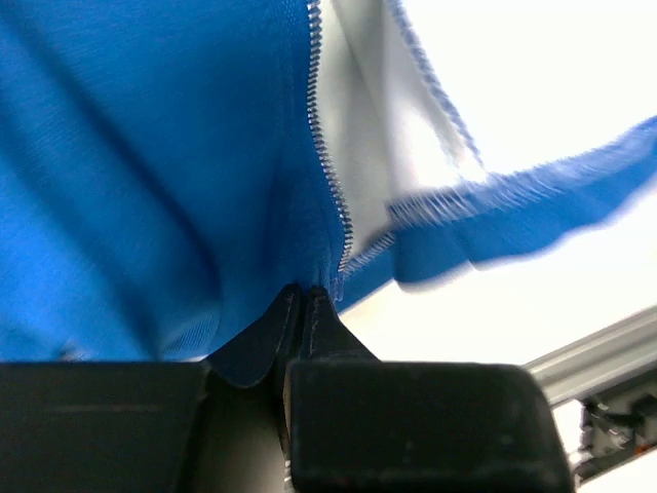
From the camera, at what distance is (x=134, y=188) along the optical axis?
0.117 m

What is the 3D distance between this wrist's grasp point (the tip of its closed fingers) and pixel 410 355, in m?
0.091

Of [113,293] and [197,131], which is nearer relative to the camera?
[197,131]

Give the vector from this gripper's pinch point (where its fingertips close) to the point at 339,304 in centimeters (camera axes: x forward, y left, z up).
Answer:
(3.0, -1.4, -0.7)

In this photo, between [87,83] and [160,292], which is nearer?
[87,83]

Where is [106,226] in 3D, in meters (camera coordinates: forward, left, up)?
(0.122, 0.065, 0.007)

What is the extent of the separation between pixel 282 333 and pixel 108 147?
0.070 meters

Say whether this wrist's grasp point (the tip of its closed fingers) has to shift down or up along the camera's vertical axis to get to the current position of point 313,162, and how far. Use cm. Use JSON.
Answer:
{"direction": "up", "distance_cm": 4.4}

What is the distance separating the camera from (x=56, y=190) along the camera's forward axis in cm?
11.3

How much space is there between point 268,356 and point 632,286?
236mm

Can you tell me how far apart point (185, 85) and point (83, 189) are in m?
0.042

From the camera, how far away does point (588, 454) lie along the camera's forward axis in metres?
0.303

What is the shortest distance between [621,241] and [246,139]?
201 millimetres

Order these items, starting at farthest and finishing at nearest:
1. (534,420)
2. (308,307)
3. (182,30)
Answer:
(308,307)
(182,30)
(534,420)

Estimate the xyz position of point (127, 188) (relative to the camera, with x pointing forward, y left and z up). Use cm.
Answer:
(11.7, 5.6, 1.8)

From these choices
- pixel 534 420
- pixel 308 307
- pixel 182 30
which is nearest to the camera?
pixel 534 420

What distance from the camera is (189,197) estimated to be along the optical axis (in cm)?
12.3

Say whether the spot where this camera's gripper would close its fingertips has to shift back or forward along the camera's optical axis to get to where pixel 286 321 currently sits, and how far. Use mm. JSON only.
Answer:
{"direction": "back", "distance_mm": 43}

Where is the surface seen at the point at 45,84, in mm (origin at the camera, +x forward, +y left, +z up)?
(98, 68, 41)

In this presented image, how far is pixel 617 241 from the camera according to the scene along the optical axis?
20.7cm

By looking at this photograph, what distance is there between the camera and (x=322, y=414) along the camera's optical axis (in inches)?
1.28

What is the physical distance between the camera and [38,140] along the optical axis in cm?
10.5

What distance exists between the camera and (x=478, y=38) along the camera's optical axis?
0.349 ft

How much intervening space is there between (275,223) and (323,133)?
0.037m

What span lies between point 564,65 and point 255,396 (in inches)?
5.02

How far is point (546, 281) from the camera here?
0.210 metres

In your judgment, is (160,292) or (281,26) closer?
(281,26)
